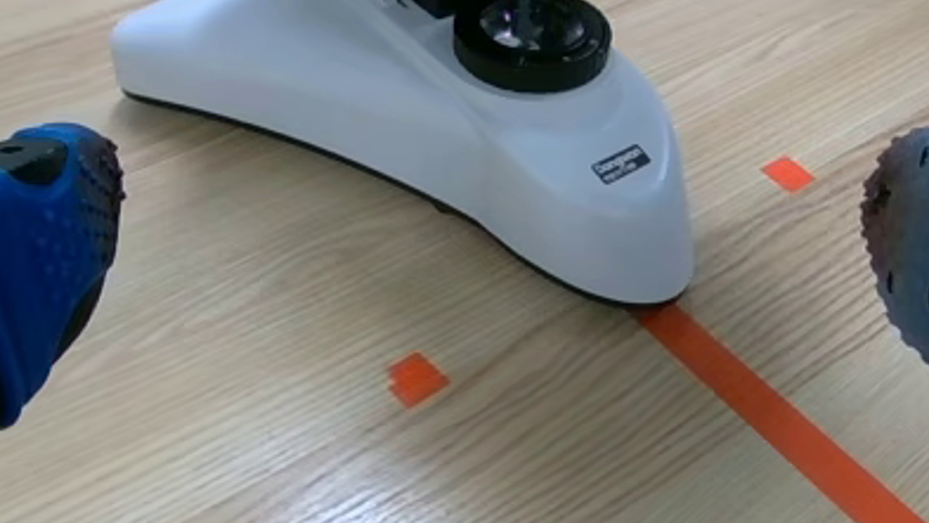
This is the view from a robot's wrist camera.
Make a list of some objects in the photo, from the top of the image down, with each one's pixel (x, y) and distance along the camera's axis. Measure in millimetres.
1. orange tape strip: [783, 171]; 443 mm
2. orange tape strip: [414, 379]; 352 mm

